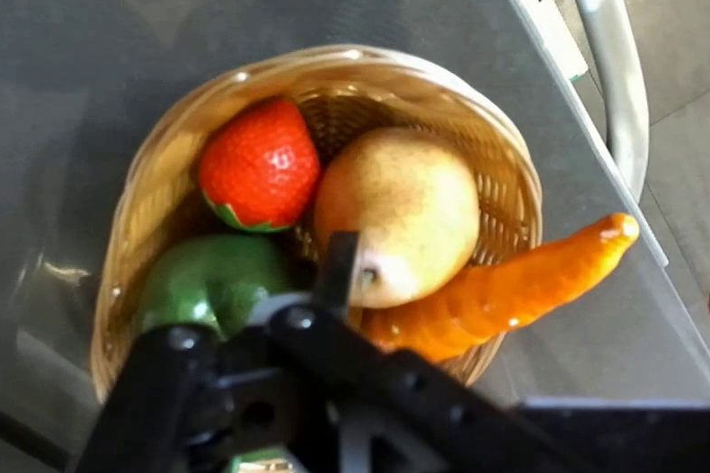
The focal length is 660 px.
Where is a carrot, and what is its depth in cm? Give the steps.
Position in the image: (509, 291)
Edges: (492, 264), (518, 327)
Size in the image = sqrt((518 - 492)^2 + (327 - 264)^2) = 68 px
Real size: about 2.3 cm
Distance from the camera = focal length * real size / size in the image = 660 * 2.3 / 68 = 22.3 cm
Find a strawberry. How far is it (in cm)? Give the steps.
Position in the image: (262, 165)
Edges: (227, 121), (300, 215)
Size in the image = sqrt((300 - 227)^2 + (215 - 121)^2) = 119 px
Real size: about 4.1 cm
Distance from the camera = focal length * real size / size in the image = 660 * 4.1 / 119 = 22.7 cm
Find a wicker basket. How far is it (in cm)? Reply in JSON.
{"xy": [504, 202], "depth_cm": 25.3}
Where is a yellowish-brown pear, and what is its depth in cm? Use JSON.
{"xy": [396, 202], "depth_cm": 21.8}
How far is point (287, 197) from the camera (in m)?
0.23
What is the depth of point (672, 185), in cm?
152.4
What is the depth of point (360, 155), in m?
0.23
